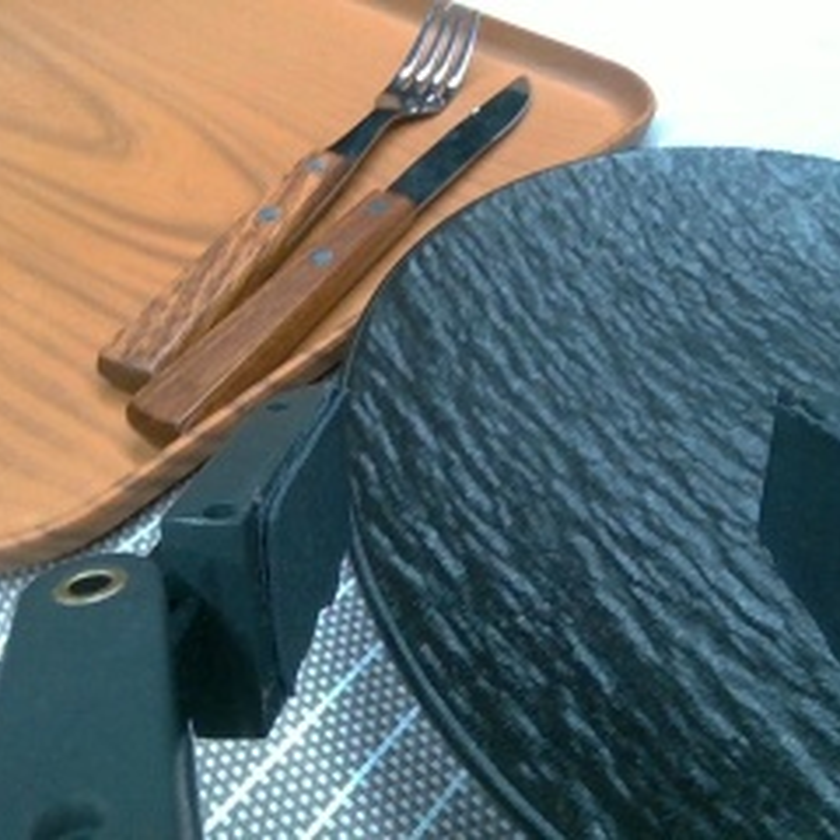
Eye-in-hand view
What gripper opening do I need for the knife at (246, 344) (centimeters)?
1.4 cm
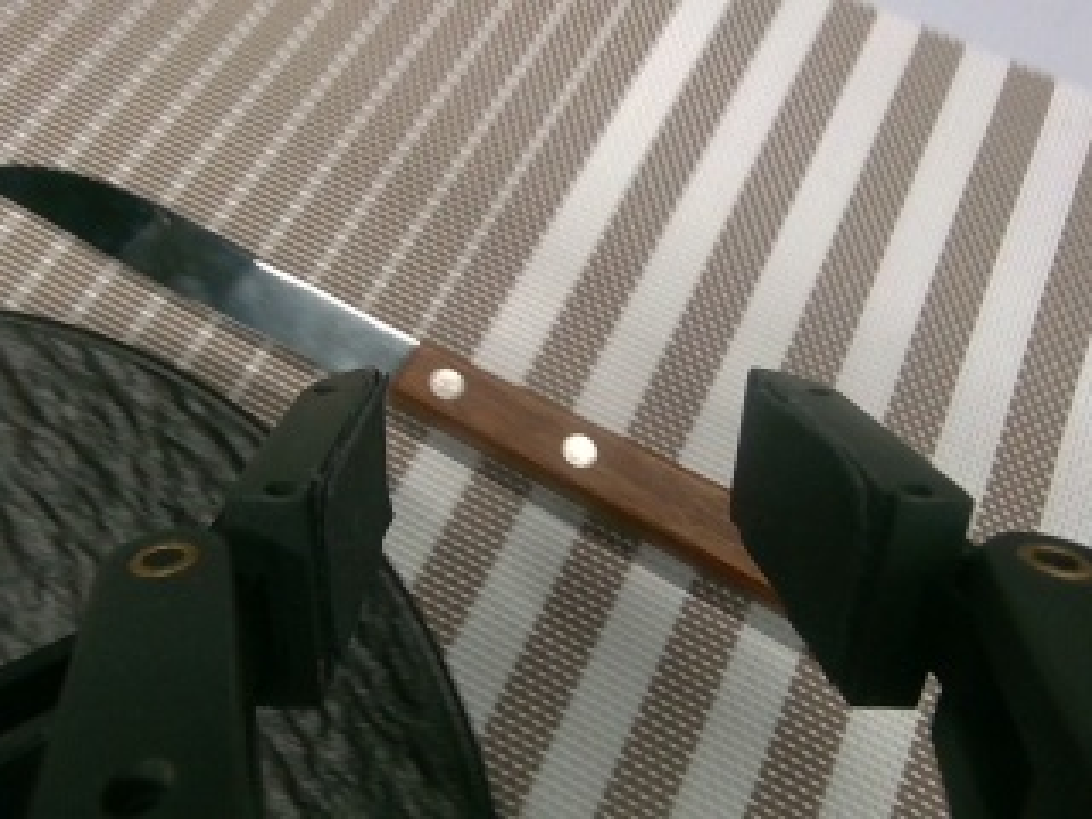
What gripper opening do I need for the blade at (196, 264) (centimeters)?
1.5 cm
